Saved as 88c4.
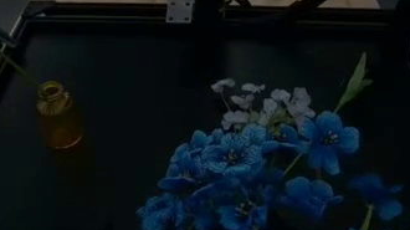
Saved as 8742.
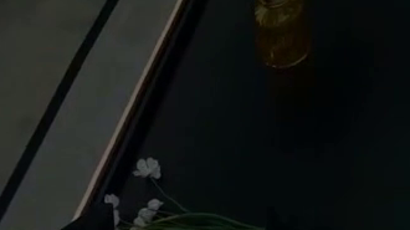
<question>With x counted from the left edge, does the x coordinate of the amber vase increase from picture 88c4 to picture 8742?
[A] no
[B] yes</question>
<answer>[B]</answer>
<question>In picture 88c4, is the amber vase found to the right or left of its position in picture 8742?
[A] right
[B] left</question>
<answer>[B]</answer>
